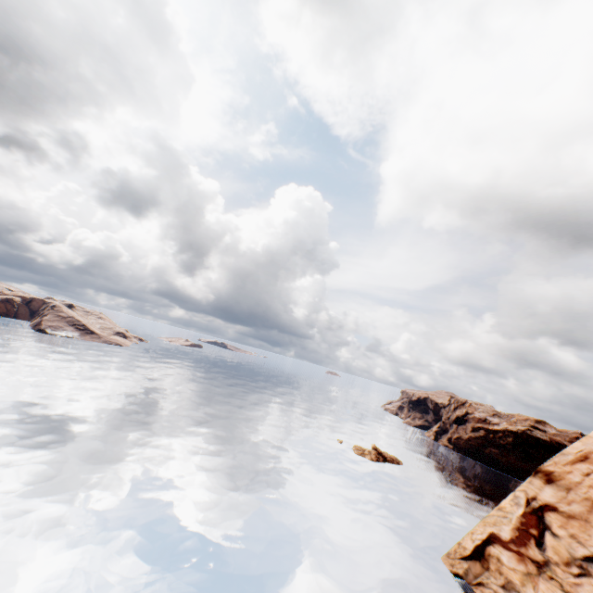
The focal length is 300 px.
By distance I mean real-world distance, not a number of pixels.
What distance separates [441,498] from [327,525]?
2687cm

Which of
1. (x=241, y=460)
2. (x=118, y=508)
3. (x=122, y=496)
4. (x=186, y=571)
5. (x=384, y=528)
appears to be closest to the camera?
(x=186, y=571)

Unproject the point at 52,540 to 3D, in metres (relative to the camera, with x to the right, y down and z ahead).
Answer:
(-17.02, 17.02, 20.67)

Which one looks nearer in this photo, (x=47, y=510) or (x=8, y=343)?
(x=47, y=510)

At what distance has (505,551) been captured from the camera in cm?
2872

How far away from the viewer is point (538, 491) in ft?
112

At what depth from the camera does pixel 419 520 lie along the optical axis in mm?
38281

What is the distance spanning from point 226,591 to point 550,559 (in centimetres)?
3245

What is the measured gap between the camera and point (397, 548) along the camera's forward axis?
30.8m

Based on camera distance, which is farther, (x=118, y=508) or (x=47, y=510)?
(x=118, y=508)

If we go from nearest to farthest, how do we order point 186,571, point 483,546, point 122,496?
point 186,571 → point 122,496 → point 483,546

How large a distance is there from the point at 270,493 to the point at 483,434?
233 feet

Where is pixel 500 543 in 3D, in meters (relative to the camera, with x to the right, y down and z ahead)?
(20.24, 24.46, 29.38)

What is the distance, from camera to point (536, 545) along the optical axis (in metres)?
30.8

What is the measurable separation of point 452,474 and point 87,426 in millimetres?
68218

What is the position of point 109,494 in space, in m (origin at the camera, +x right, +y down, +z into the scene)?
(-17.11, 18.13, 27.17)

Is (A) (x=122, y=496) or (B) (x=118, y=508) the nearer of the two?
(B) (x=118, y=508)

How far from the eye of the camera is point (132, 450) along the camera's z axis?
3634cm

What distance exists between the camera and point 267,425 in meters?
62.2

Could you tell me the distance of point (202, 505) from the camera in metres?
29.2

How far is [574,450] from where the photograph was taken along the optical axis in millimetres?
34438

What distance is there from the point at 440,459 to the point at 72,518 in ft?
252

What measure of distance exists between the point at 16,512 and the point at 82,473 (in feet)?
22.8
